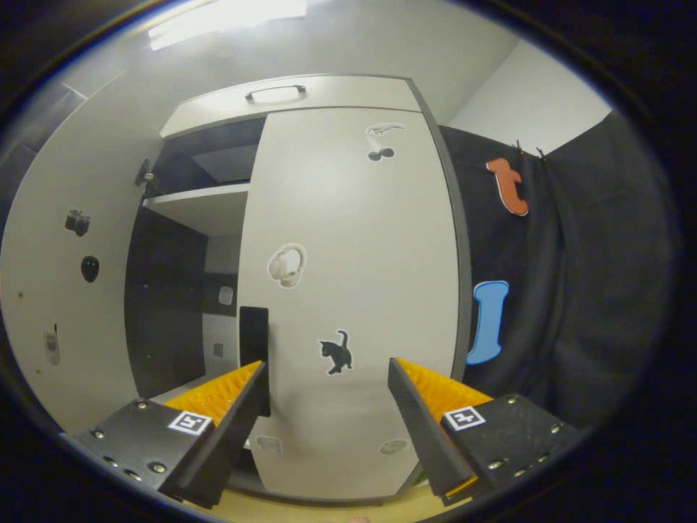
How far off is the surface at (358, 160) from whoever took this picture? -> 27.5 cm.
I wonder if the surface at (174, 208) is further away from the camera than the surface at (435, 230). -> Yes.
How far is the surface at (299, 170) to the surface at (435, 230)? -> 18.5 cm.
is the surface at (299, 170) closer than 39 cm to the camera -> Yes.
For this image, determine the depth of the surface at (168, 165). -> 31.0 cm.
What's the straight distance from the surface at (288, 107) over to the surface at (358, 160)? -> 18.1 cm.
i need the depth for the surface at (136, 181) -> 23.7 cm.
